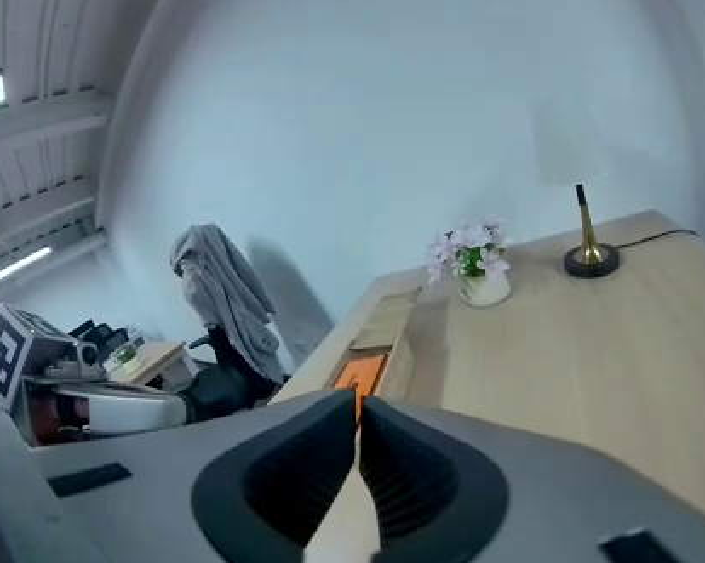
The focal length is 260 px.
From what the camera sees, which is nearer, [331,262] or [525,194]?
[525,194]

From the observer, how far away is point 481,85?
58.4 centimetres

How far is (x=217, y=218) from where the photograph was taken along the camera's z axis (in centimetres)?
145.3

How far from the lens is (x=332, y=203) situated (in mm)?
1023

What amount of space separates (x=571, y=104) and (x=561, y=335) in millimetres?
431

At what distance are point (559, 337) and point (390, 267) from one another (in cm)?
70.5

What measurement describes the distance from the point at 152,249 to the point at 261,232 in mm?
1838

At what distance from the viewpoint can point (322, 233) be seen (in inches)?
44.08

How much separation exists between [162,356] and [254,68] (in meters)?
1.80

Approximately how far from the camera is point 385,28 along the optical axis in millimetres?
615

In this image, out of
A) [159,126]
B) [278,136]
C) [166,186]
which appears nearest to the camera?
[278,136]

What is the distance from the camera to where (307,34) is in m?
0.74

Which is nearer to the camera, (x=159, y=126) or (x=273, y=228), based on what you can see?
(x=273, y=228)

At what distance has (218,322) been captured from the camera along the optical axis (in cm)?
102.8

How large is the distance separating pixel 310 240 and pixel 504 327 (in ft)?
2.98

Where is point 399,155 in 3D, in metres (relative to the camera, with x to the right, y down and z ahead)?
(0.159, -0.429, 0.807)

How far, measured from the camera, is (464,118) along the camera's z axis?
65.3cm

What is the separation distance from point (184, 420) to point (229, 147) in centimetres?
140.7

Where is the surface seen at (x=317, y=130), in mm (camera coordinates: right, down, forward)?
(-140, -595, 910)

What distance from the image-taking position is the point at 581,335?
0.34 meters

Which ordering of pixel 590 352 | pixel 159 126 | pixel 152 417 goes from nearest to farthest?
pixel 152 417 < pixel 590 352 < pixel 159 126

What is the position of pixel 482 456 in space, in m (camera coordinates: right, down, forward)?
(0.033, 0.046, 0.056)

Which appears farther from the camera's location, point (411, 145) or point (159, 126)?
point (159, 126)
